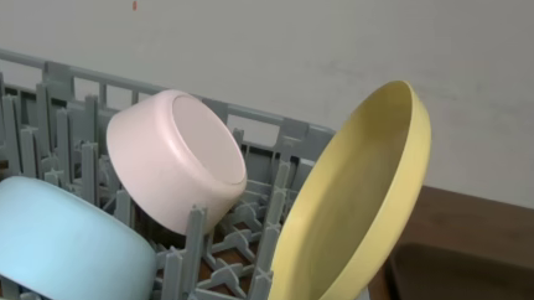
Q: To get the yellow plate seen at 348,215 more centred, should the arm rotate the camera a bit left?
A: no
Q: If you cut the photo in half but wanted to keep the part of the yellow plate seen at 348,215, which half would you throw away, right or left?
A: left
